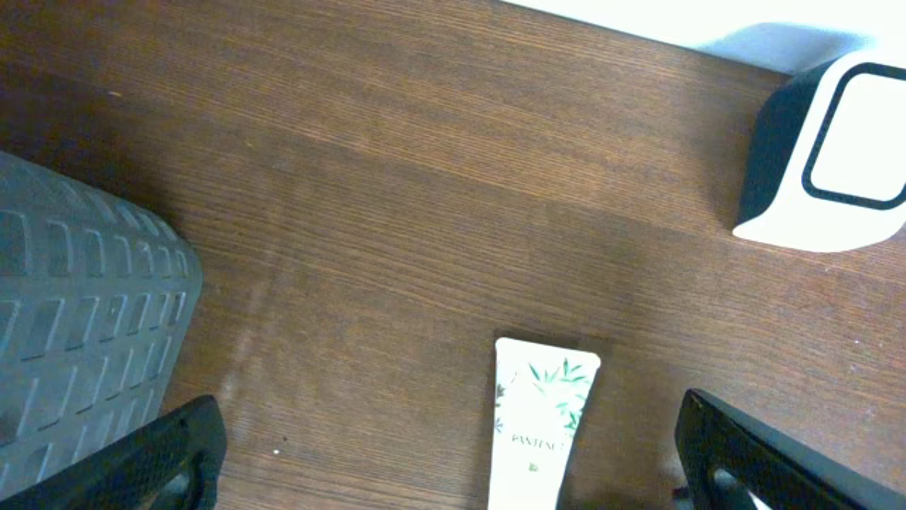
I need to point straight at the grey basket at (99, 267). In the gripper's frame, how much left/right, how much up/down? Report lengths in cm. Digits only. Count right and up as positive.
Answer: -16.8, -2.7
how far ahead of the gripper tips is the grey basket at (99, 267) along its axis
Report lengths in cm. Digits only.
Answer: 12.0
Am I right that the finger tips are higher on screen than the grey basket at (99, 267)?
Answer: no
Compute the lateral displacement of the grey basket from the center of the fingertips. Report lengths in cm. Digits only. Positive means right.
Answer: -16.8
